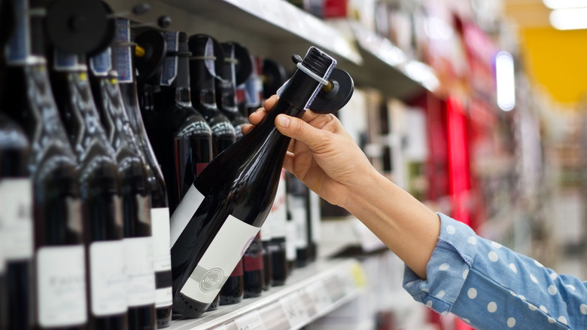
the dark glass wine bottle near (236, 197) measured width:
78mm
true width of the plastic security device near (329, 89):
54mm
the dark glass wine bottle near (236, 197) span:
297mm
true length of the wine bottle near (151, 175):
286mm
